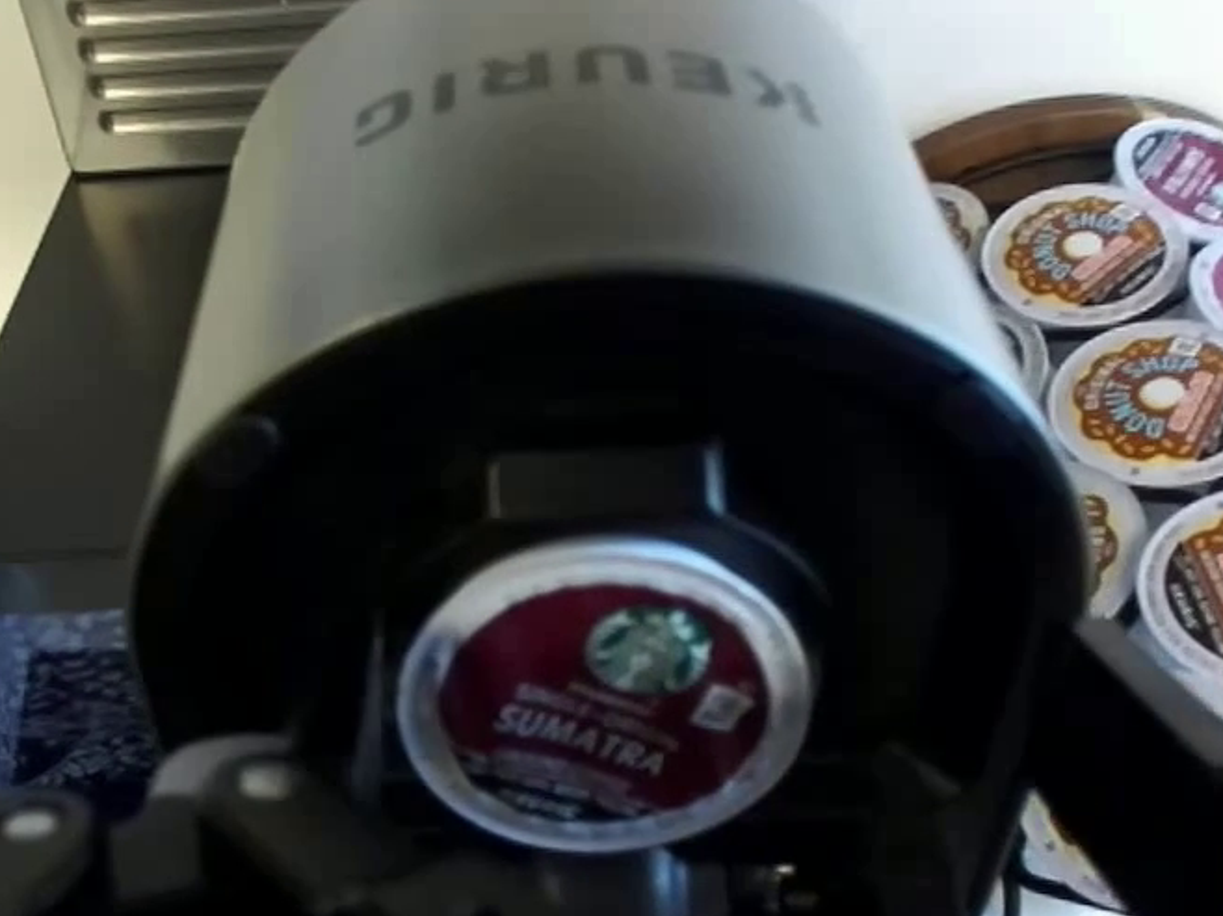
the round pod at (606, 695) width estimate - 0.050 m
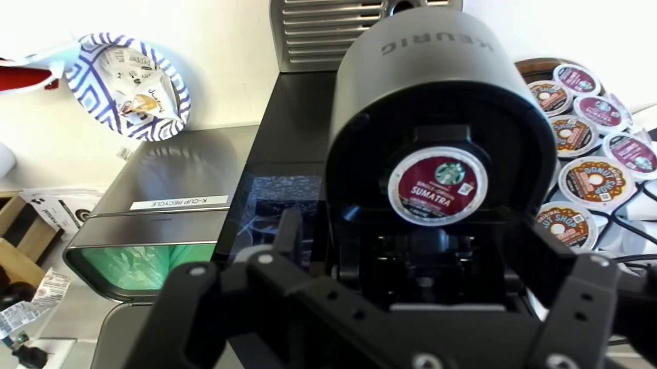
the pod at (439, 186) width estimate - 0.051 m
